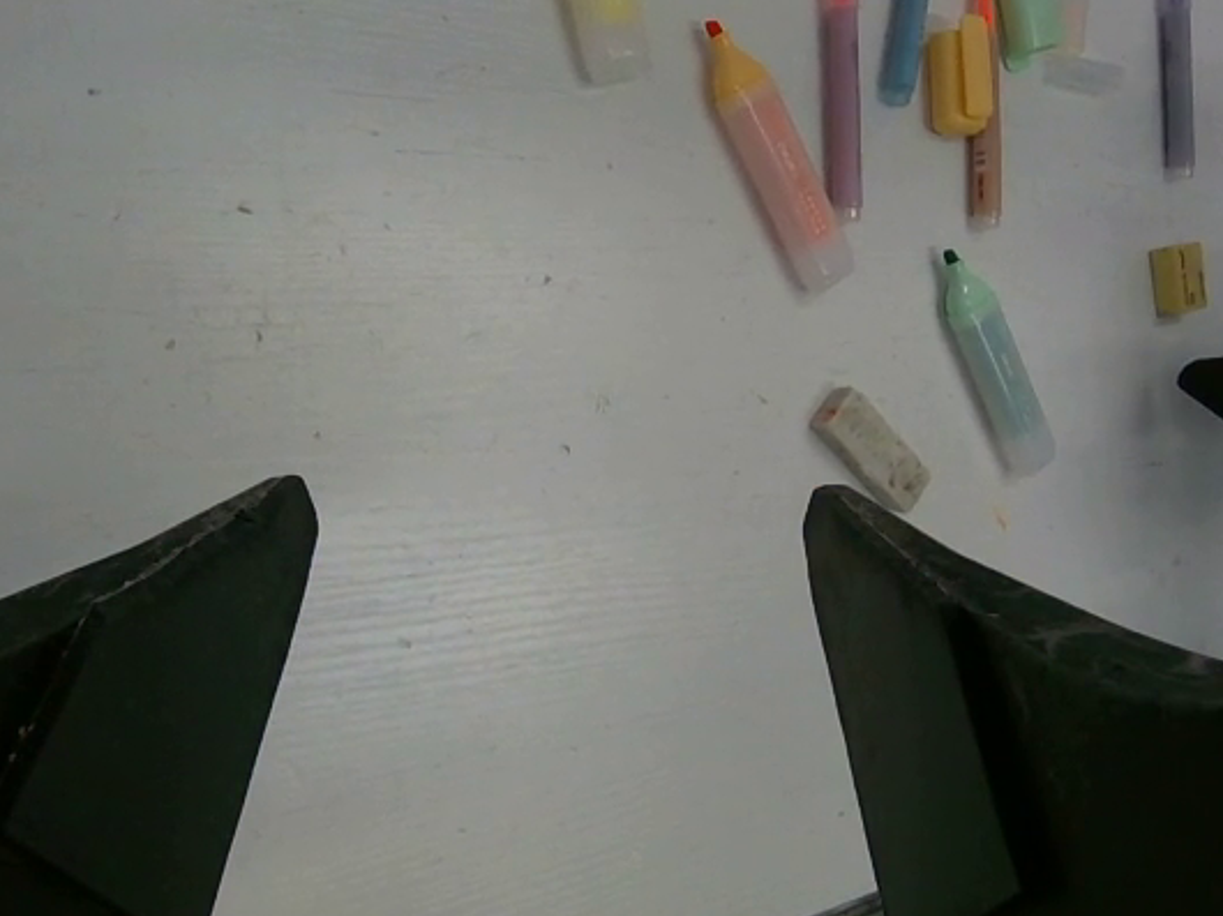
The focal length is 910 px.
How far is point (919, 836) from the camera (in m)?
0.100
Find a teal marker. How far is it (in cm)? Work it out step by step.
Position in the image: (970, 305)
Edges: (948, 250), (1037, 471)
Size in pixels = √((1037 − 948)² + (471 − 250)²) = 238 px
Real size ≈ 10.4 cm
Distance = focal length × real size / size in pixels = 910 × 10.4 / 238 = 39.8 cm
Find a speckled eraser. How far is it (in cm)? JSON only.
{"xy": [848, 425], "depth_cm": 33.9}
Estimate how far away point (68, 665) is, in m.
0.083
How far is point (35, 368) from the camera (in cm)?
23.4
